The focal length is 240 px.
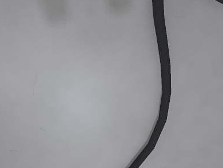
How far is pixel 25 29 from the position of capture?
5.27 inches

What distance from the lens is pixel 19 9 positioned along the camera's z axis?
0.128 m

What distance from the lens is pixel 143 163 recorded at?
0.683 feet

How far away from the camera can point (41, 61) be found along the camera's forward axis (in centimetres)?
14.5

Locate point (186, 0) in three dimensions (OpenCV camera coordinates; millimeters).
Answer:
(44, -49, 141)

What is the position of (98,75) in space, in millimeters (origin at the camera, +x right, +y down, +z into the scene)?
(-9, -6, 157)

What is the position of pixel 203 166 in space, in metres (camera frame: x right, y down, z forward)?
(0.084, 0.075, 0.223)

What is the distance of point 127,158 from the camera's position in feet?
0.662

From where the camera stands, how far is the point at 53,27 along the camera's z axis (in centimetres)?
13.6

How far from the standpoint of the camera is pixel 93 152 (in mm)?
192

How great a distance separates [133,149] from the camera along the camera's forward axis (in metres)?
0.197

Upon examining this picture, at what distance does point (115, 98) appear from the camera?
0.554ft
